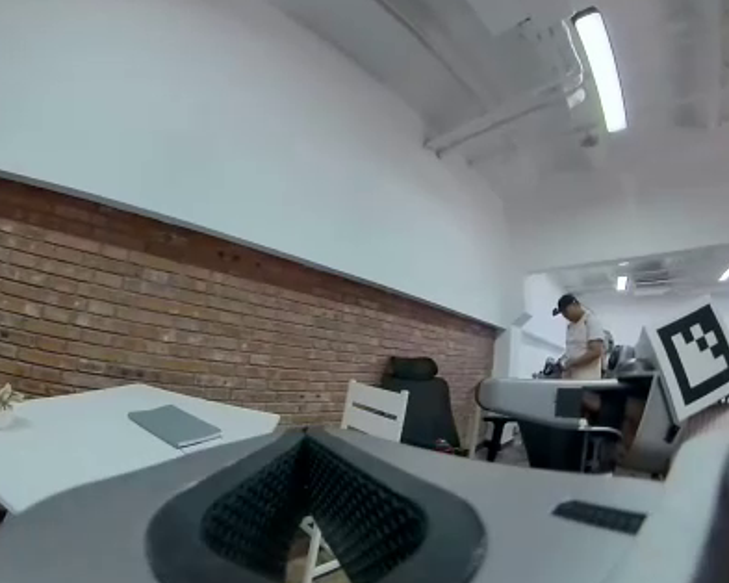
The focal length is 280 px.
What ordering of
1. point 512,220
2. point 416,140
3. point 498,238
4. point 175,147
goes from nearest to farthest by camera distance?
point 175,147
point 416,140
point 498,238
point 512,220

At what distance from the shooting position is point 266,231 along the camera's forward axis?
120.0 cm

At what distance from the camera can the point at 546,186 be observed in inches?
130.24

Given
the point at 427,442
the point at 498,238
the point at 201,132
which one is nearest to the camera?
the point at 201,132

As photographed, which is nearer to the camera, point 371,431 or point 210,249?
point 210,249

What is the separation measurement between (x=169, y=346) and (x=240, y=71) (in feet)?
4.709

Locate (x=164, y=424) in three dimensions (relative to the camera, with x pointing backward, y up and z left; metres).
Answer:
(-0.567, -0.357, 0.500)

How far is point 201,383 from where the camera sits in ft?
3.450

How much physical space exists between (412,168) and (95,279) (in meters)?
2.164

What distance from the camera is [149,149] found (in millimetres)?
833

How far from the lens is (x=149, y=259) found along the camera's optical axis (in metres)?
0.935

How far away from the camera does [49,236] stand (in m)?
0.639

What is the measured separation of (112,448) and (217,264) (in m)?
0.920

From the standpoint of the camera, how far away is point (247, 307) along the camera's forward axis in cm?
124.5

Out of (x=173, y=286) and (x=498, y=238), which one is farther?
(x=498, y=238)

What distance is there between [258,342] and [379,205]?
3.696ft

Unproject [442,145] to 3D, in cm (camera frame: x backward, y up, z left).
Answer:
(-231.9, 125.3, -71.9)

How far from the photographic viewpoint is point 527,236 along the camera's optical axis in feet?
11.032

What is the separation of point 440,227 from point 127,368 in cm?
228.6

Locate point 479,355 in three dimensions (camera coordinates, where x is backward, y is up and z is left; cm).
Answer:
(-296.6, -67.2, -123.2)

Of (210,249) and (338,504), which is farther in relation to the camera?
(210,249)

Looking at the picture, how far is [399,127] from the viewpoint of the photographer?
6.835 ft

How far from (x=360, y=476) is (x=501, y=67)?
2.870 metres
